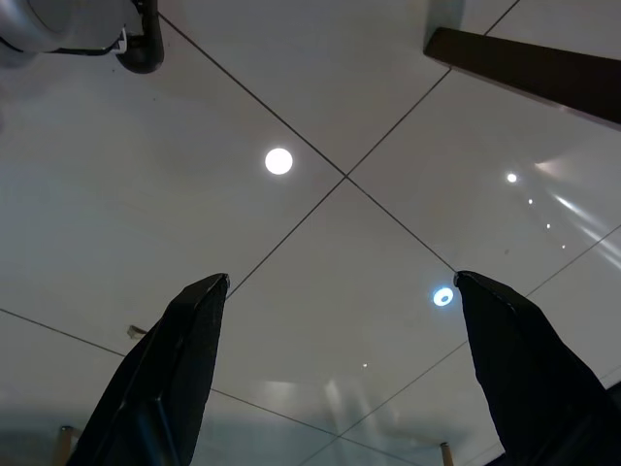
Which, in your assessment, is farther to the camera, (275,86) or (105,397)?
(275,86)

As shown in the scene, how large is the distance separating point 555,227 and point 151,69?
0.816m

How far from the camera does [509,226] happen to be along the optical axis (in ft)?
2.627

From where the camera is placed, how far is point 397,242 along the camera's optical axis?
0.772 m

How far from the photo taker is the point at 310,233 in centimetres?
72.7

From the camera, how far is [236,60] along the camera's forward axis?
549 millimetres

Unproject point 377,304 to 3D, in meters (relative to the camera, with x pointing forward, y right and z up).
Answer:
(0.842, 0.145, -0.163)

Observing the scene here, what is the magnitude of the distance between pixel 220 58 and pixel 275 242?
31.8 cm

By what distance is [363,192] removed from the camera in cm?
69.9

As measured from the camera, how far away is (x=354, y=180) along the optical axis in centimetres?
67.9

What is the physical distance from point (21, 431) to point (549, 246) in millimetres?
1202

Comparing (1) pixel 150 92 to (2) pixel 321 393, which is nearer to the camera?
(1) pixel 150 92

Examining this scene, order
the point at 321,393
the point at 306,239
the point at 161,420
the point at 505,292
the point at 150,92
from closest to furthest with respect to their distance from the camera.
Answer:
the point at 161,420, the point at 505,292, the point at 150,92, the point at 306,239, the point at 321,393

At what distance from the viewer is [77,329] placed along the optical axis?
0.772 metres

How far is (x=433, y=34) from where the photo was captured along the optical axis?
22.31 inches

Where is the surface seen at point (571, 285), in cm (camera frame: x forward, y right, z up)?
(90.3, 60.3, -13.3)

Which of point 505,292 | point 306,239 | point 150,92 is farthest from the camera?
point 306,239

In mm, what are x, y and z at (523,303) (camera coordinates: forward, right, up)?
(88, 48, -17)

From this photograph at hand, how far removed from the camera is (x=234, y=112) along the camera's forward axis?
0.583m

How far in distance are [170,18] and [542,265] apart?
857mm

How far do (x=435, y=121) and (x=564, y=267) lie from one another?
506 mm

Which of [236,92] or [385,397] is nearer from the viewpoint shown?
[236,92]
